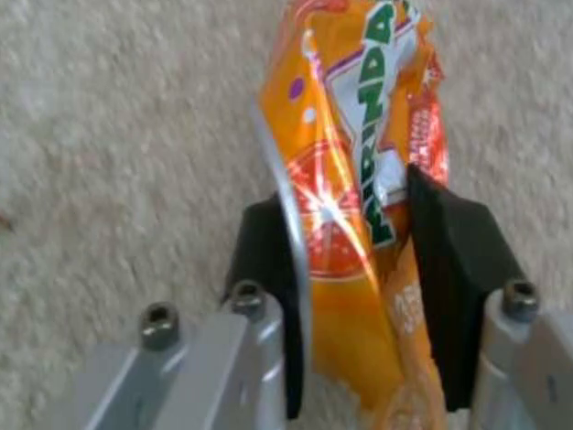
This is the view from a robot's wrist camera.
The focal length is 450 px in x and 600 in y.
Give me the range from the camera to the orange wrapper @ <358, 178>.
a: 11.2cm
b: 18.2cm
a
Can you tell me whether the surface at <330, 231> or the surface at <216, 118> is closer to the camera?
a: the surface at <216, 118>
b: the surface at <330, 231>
b
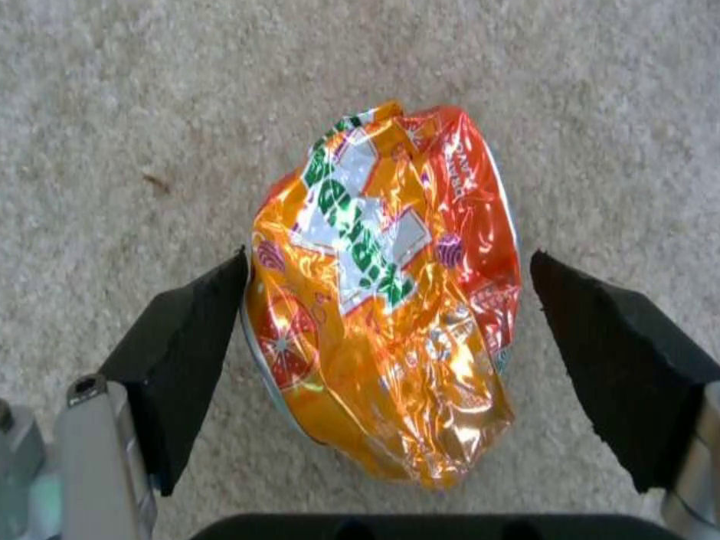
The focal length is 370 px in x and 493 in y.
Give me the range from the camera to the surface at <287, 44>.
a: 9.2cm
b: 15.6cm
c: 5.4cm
b
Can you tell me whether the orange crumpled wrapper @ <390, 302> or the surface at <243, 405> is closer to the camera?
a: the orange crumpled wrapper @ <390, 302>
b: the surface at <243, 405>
a
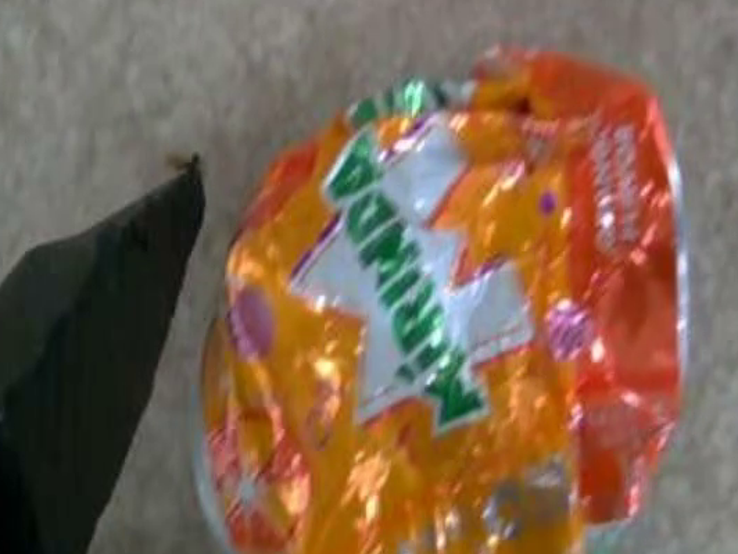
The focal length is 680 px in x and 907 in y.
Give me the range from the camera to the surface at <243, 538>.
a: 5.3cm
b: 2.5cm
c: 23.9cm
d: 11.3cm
d
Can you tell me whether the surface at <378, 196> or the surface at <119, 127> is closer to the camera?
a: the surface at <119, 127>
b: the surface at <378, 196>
b
